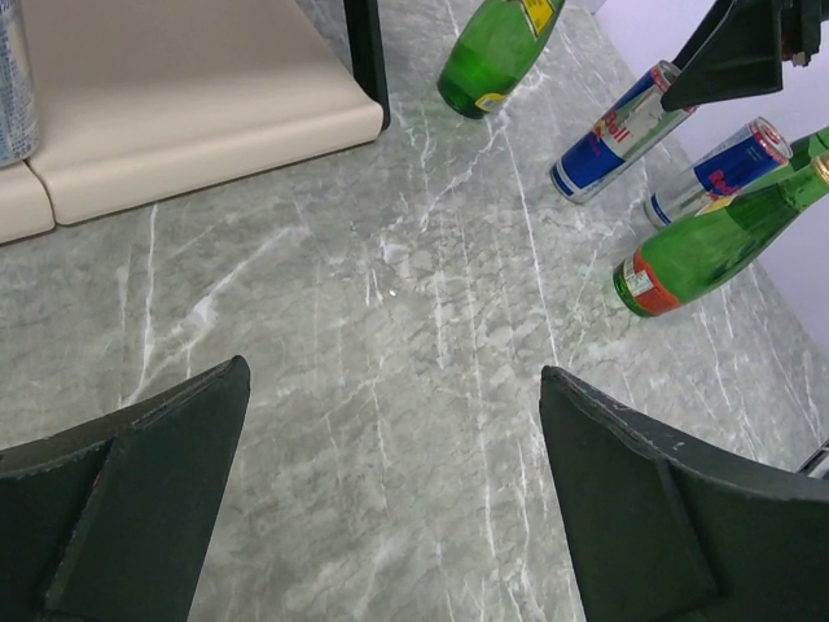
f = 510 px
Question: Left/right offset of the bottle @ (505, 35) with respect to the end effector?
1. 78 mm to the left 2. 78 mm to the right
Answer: 2

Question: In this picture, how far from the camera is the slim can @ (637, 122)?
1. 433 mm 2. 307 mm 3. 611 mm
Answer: 1

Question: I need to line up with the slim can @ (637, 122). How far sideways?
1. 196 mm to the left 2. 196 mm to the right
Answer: 2

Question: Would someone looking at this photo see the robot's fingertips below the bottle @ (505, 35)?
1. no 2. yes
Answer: 2

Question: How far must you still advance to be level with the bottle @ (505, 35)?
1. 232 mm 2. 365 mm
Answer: 2

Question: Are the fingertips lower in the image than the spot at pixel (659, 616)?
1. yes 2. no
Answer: 2

